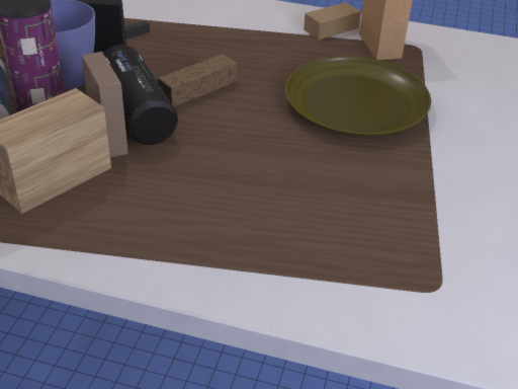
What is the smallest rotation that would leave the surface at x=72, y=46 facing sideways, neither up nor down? 8 degrees
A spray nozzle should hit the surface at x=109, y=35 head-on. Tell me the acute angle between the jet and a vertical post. 90 degrees
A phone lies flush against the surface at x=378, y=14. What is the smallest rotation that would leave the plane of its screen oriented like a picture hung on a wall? 1 degree
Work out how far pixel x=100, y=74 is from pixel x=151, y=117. 66 millimetres
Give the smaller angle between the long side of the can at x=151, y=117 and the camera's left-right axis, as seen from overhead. 66 degrees
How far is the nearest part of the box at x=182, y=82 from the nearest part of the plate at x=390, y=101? 61 millimetres
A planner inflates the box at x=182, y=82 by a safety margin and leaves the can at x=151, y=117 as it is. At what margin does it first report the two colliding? 6 millimetres
